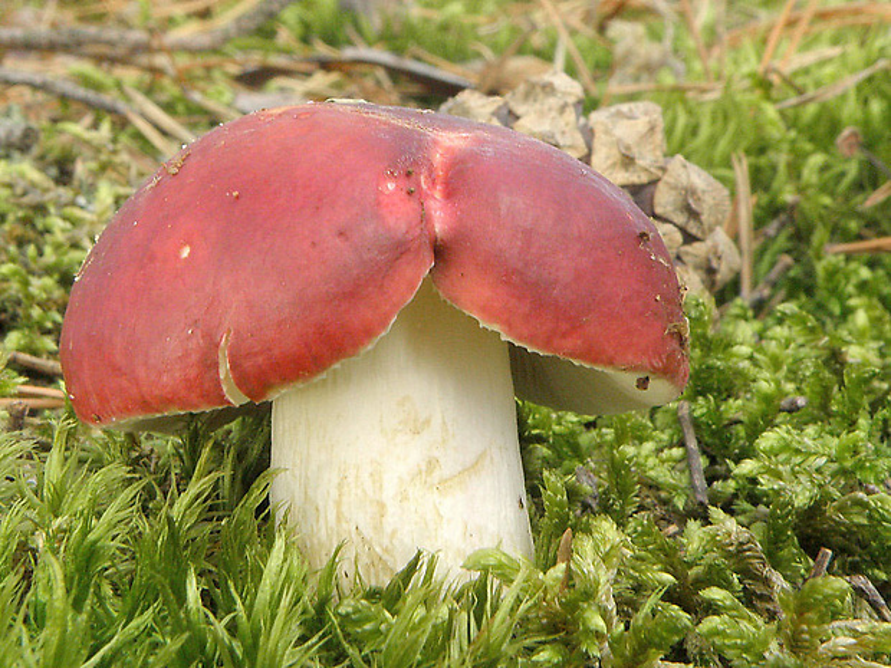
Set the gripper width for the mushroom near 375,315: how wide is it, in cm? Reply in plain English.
In reality, the mushroom near 375,315 is 8.4cm wide.
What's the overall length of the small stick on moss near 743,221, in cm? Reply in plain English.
End to end, the small stick on moss near 743,221 spans about 3.3cm.
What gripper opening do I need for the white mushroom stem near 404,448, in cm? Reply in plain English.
The real width of the white mushroom stem near 404,448 is roughly 3.9cm.
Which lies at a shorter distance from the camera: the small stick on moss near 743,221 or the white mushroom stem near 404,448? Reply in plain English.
Of the small stick on moss near 743,221 and the white mushroom stem near 404,448, the lower depth value goes to the white mushroom stem.
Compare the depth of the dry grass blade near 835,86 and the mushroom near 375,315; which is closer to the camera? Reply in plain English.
Of the dry grass blade near 835,86 and the mushroom near 375,315, the shallower in depth is the mushroom.
